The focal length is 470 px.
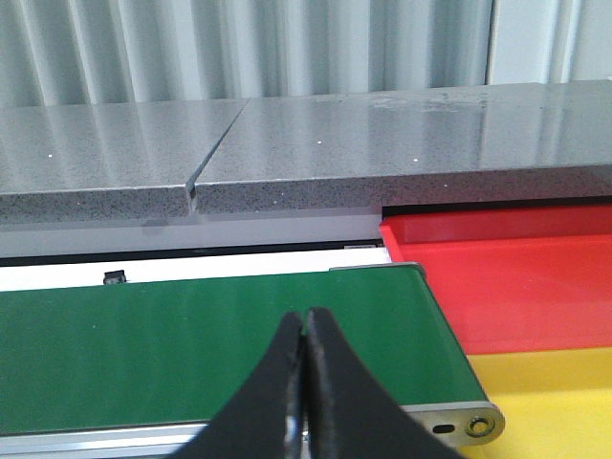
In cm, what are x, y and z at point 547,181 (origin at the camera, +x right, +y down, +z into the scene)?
(27.2, -4.1, 53.0)

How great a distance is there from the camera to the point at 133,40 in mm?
1042

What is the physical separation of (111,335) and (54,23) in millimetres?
975

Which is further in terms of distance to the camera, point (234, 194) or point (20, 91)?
point (20, 91)

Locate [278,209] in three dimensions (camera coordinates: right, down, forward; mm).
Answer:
(-29, -10, 543)

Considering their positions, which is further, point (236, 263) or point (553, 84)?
point (553, 84)

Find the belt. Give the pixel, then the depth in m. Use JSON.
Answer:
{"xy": [192, 335], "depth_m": 0.323}

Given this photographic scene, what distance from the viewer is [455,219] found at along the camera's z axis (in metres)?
0.557

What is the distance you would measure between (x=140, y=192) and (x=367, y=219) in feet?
0.865

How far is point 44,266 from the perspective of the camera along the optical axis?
1.869ft

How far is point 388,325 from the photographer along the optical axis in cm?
32.0

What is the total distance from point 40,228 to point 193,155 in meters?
0.206

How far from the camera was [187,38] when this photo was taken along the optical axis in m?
1.036

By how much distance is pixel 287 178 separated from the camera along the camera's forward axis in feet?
1.752

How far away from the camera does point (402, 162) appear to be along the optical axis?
571 mm

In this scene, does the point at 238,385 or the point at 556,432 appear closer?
the point at 238,385

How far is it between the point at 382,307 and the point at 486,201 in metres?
0.265

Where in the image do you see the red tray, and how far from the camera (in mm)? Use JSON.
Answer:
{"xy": [507, 277], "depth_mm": 494}

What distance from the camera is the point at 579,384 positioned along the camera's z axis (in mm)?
346
